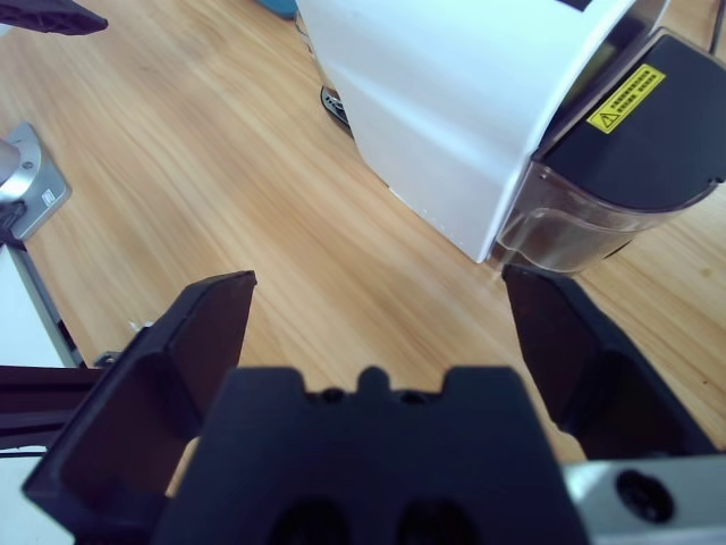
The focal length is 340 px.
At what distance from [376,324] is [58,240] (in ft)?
1.423

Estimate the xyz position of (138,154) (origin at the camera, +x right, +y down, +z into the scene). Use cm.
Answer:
(-30.6, -17.5, 43.6)

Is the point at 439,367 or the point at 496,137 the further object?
the point at 439,367

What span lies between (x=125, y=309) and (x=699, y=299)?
57.5 cm

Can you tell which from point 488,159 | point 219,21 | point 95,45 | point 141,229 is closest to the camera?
point 488,159

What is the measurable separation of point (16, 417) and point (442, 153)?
0.323 meters

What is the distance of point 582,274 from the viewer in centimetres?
30.6

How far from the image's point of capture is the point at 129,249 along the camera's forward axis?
0.404 meters

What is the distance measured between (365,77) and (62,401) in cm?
31.4

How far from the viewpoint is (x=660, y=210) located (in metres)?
0.148

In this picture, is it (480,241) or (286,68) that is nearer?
(480,241)

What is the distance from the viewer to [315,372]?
0.330 m

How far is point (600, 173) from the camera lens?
15.6 centimetres

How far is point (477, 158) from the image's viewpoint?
0.628 ft

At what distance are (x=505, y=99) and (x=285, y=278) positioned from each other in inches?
10.52

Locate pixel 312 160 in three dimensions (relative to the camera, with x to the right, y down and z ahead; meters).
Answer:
(-0.069, -0.147, 0.386)

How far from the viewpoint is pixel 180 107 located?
1.453 feet

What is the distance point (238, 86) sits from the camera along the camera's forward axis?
43.2 centimetres

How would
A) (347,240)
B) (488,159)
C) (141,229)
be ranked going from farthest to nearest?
(141,229) → (347,240) → (488,159)

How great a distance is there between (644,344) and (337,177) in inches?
13.12

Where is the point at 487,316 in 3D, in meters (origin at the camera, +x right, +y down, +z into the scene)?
(0.106, 0.025, 0.313)

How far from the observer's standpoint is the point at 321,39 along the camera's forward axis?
229mm

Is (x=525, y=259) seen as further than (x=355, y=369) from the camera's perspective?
No
